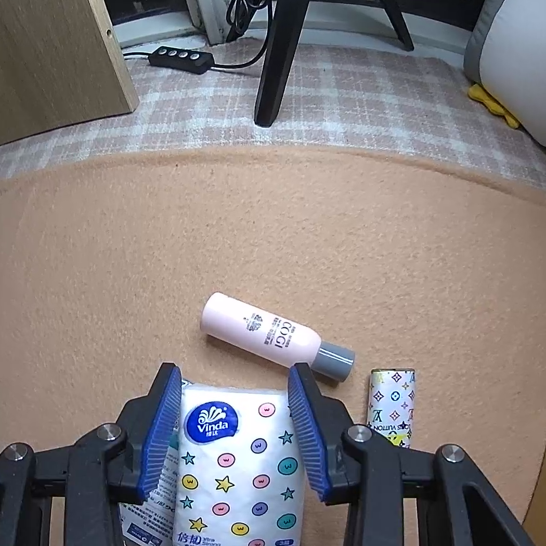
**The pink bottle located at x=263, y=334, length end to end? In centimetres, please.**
about 7 cm

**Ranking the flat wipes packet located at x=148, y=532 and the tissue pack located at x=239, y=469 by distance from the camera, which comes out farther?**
the flat wipes packet

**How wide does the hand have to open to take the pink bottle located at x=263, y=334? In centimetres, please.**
about 2 cm

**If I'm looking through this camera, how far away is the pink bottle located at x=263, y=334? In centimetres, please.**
about 14 cm

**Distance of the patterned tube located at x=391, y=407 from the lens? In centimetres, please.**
about 13 cm

